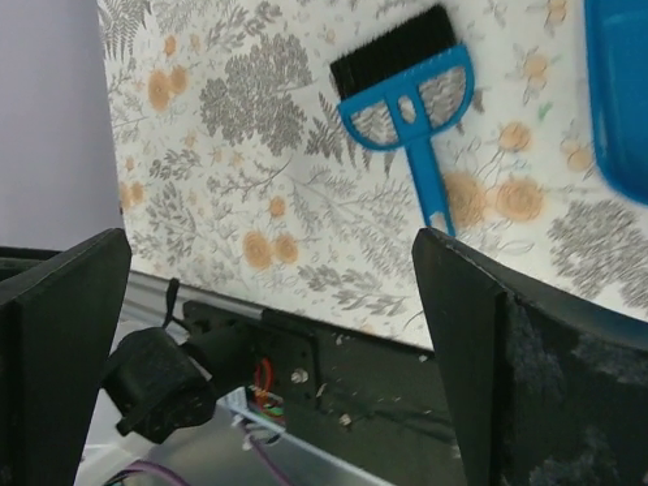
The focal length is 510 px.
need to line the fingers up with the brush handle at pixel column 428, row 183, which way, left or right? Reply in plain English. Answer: Right, no doubt.
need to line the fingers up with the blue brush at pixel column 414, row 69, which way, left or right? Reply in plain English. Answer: Right, no doubt.
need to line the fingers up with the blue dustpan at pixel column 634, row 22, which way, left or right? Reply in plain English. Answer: Right, no doubt.
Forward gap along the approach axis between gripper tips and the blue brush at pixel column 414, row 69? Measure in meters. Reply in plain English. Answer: 0.202 m from the fingertips.
